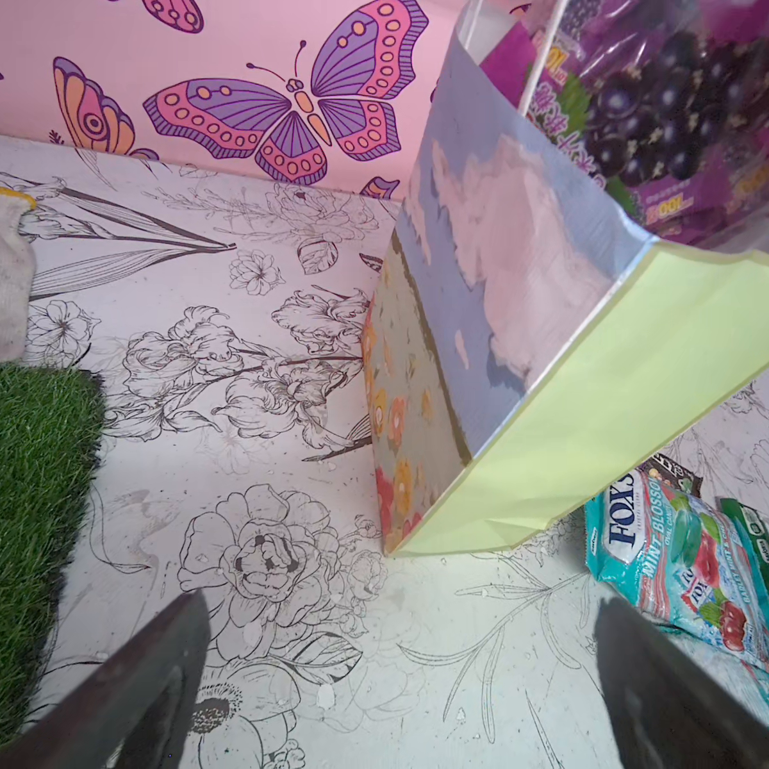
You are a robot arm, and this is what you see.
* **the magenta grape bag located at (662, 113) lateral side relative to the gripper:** right
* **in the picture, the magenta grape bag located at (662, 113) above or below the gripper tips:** above
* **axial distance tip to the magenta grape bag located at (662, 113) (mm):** 143
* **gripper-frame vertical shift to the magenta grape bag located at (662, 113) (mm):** up: 99
